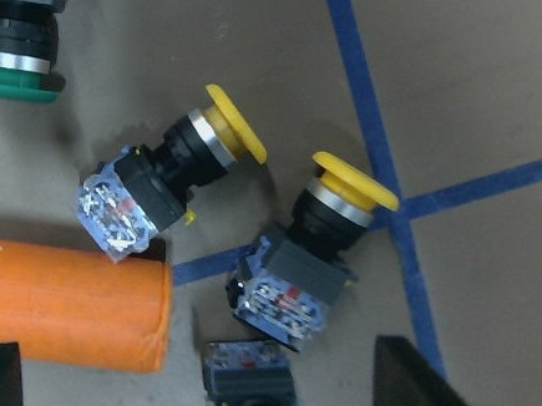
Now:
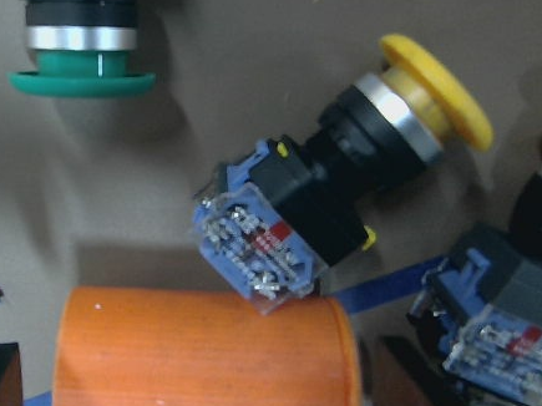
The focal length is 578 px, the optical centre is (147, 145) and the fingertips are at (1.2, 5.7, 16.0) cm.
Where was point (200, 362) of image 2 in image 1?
[65, 287]
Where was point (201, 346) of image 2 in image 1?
[67, 278]
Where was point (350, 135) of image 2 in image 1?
[178, 144]
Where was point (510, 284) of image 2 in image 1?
[276, 255]
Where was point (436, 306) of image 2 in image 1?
[242, 279]
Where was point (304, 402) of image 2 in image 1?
[131, 319]
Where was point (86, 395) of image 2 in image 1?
out of view
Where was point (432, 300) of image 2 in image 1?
[240, 274]
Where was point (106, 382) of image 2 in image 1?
out of view
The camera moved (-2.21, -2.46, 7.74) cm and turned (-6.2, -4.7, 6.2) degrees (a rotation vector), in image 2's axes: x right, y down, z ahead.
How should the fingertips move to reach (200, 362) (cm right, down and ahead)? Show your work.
In image 1: (65, 287)
Lens distortion: small
With the camera's turn undone = (65, 287) rotated by (6.2, 4.7, -6.2) degrees = (126, 227)
Parallax in y = 227 - 362 = -135 px
Pixels from centre = 227 - 145 = 82 px
Depth = (focal length · move down - pixels from centre · move ahead) / parallax = (578 · (-2.46) - 82 · 7.74) / (-135) = (-1421.88 - 634.68) / (-135) = -2056.56 / (-135) = 15.2 cm
Right of the camera = (x - centre x) · depth / focal length = (200 - 147) · 15.2 / 578 = 1.4 cm
Down from the camera = (y - centre y) · depth / focal length = (362 - 145) · 15.2 / 578 = 5.7 cm
From the fingertips = (right, down, depth) - fingertips = (1.4, 5.7, 15.2) - (1.2, 5.7, 16.0) = (0.2, 0.0, -0.8) cm
Between the fingers? yes
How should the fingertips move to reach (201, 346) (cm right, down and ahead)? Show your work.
In image 1: (67, 278)
Lens distortion: small
With the camera's turn undone = (67, 278) rotated by (6.2, 4.7, -6.2) degrees = (127, 218)
Parallax in y = 218 - 346 = -128 px
Pixels from centre = 218 - 145 = 73 px
Depth = (focal length · move down - pixels from centre · move ahead) / parallax = (578 · (-2.46) - 73 · 7.74) / (-128) = (-1421.88 - 565.02) / (-128) = -1986.9 / (-128) = 15.5 cm
Right of the camera = (x - centre x) · depth / focal length = (201 - 147) · 15.5 / 578 = 1.4 cm
Down from the camera = (y - centre y) · depth / focal length = (346 - 145) · 15.5 / 578 = 5.4 cm
From the fingertips = (right, down, depth) - fingertips = (1.4, 5.4, 15.5) - (1.2, 5.7, 16.0) = (0.2, -0.3, -0.5) cm
Between the fingers? yes
